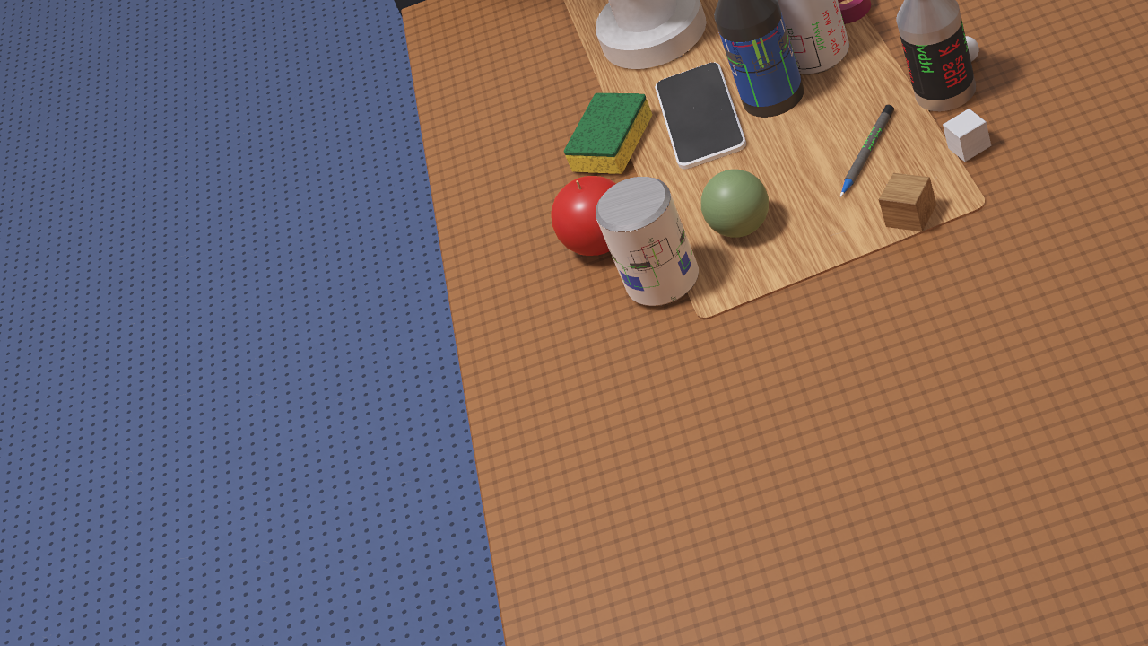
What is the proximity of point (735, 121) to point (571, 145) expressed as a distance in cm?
17.4

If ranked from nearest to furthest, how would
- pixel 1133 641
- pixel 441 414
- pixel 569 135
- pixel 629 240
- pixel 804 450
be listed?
pixel 1133 641 < pixel 804 450 < pixel 629 240 < pixel 569 135 < pixel 441 414

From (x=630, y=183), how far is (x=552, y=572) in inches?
15.31

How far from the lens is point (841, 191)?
188.3 centimetres

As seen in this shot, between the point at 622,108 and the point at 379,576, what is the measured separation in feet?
3.69

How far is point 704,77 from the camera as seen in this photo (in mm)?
2072

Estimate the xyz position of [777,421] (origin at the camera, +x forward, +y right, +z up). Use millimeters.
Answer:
(1716, 182, -88)

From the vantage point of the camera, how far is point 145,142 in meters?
3.95

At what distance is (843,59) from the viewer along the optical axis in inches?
80.03

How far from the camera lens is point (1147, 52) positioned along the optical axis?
1897 mm

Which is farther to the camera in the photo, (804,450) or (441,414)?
(441,414)

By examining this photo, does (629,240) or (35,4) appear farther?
(35,4)

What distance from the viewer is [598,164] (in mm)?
2016

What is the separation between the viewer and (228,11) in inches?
165.42

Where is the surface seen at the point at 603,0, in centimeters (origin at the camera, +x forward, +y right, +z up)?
(224.6, 3.4, 37.7)

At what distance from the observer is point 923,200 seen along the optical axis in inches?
71.20

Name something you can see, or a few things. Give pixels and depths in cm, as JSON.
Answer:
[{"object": "can", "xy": [647, 240], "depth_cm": 179.7}, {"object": "sponge", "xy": [608, 133], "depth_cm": 202.0}]

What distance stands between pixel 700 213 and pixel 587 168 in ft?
0.51
